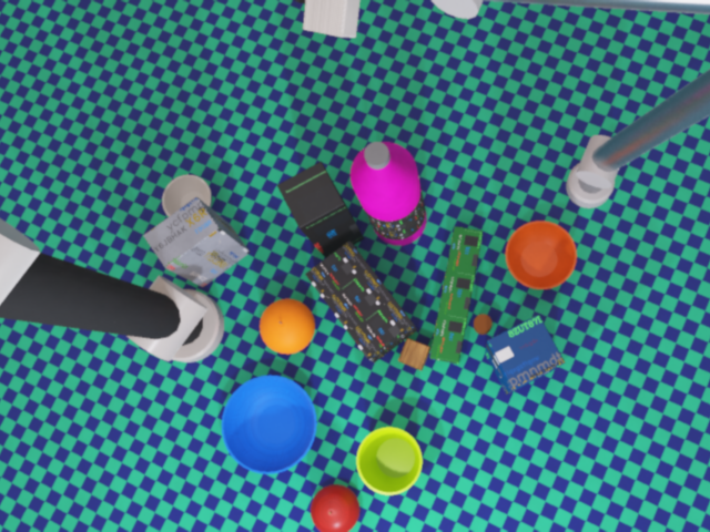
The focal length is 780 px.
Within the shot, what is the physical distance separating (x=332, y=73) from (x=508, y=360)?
59.7cm

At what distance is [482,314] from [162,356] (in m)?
0.469

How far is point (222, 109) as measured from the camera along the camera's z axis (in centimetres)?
133.1

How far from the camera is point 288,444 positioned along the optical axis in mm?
1198

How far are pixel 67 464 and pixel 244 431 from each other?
292mm

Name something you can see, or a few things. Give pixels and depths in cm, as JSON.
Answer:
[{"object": "bowl", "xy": [184, 193], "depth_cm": 130.4}, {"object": "box", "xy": [523, 354], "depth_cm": 99.0}]

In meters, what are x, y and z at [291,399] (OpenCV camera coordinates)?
(-0.098, 0.205, 1.207)

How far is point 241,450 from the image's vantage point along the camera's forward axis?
1.183 metres

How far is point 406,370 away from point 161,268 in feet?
1.422

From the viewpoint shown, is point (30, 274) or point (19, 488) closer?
point (30, 274)

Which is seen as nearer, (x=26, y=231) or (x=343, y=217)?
(x=343, y=217)

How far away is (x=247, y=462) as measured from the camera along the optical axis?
3.834 ft

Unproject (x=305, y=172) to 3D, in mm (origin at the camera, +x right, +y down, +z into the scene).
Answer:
(-67, -127, 1066)

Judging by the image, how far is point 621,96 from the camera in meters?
1.235

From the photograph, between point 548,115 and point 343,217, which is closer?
point 343,217

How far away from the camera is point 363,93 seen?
130.0cm

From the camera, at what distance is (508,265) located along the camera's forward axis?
117.2 centimetres

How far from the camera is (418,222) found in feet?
3.826
